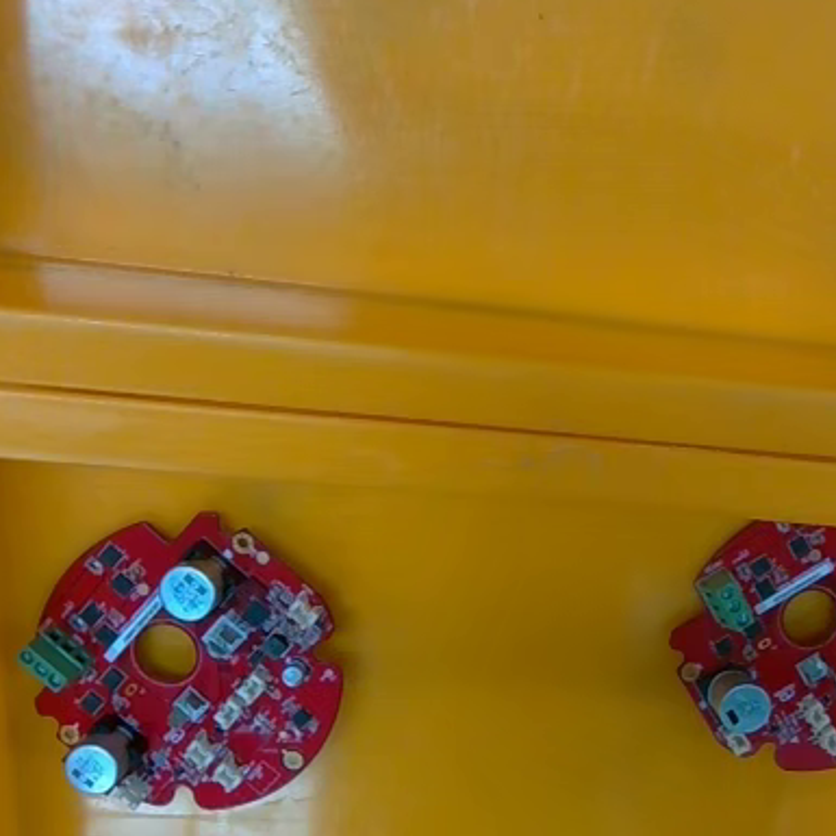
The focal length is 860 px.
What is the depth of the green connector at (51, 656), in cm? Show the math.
Physical size ≈ 1.6 cm
Edges: (35, 640), (75, 680)
Size in the image = √((75 - 35)² + (680 - 640)²) = 57 px
Distance = focal length × physical size / size in the image = 860 × 1.6 / 57 = 24.1 cm
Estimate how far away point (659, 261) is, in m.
0.238
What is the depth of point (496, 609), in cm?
26.9
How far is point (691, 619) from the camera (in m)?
0.274
